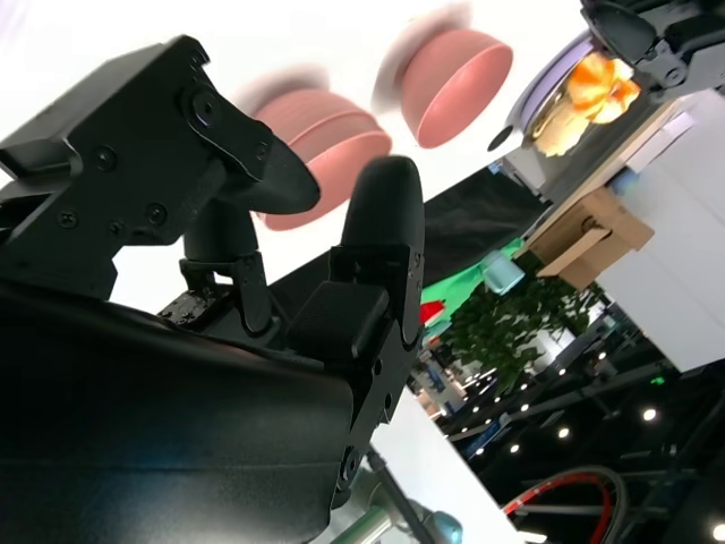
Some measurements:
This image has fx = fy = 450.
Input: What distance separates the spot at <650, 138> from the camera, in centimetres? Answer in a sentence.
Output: The range from the camera to the spot at <650, 138> is 178.0 cm.
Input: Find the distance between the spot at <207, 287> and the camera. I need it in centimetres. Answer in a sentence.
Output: The spot at <207, 287> lies at roughly 12.6 cm from the camera.
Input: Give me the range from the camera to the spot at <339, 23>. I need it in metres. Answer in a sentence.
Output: The camera is separated from the spot at <339, 23> by 0.319 m.
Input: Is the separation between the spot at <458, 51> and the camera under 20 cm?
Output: no
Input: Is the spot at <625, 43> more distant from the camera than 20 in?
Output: no
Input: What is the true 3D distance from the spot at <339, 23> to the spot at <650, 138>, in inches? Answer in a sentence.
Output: Going straight from the spot at <339, 23> to the spot at <650, 138> covers 75.1 in.
